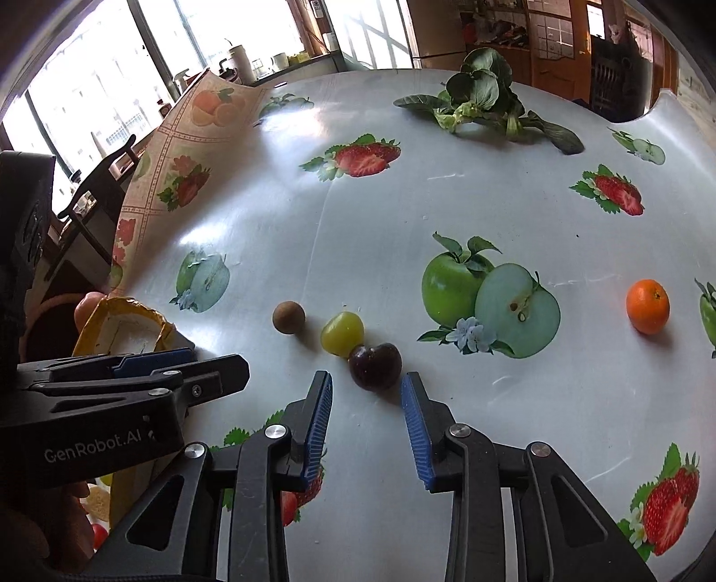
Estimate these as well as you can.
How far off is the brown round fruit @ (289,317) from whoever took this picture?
16.7cm.
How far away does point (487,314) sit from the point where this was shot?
15.1cm.
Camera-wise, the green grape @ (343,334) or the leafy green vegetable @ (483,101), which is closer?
The green grape.
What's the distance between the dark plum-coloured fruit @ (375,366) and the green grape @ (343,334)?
2.8cm.
